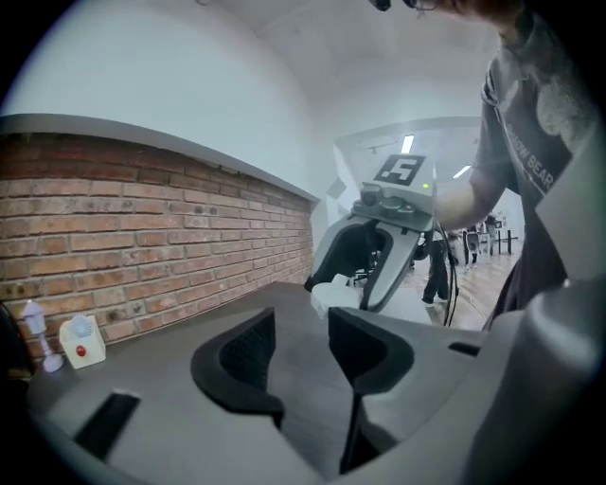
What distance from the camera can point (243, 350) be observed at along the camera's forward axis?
0.07 m

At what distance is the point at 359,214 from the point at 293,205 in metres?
1.14

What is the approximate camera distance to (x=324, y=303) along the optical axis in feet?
0.39

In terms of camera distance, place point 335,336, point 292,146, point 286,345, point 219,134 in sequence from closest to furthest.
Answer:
1. point 335,336
2. point 286,345
3. point 219,134
4. point 292,146

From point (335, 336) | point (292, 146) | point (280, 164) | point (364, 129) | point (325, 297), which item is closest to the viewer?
point (335, 336)

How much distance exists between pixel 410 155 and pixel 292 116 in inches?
59.10

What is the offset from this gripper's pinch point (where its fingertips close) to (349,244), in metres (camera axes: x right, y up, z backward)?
(0.053, 0.048, -0.068)

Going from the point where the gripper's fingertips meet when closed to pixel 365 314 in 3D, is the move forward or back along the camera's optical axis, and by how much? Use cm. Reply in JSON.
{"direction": "back", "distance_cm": 3.3}

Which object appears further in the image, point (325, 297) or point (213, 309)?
point (213, 309)

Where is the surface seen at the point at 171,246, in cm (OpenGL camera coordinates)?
(-50.8, -2.4, -44.3)

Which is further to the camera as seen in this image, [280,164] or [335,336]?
[280,164]

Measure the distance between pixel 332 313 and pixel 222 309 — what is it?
0.66 m

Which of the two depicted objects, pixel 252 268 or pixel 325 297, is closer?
pixel 325 297

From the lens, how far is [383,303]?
109 mm

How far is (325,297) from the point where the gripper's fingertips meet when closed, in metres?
0.02

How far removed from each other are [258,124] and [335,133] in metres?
1.14

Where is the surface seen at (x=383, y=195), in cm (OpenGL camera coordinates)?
(9.6, 5.4, -15.4)

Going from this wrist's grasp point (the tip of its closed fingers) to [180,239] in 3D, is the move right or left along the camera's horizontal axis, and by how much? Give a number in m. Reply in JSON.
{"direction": "left", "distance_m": 0.500}

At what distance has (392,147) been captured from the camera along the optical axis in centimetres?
270.3

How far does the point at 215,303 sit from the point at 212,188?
553 mm

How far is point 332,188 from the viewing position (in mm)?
1528

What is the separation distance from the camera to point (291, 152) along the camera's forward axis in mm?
1044

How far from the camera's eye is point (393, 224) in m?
0.14

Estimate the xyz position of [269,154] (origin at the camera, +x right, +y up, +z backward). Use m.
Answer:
(-0.207, 0.536, -0.806)

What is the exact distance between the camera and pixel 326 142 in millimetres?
1505

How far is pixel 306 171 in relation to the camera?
1.25m

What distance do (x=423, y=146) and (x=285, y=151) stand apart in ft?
12.67
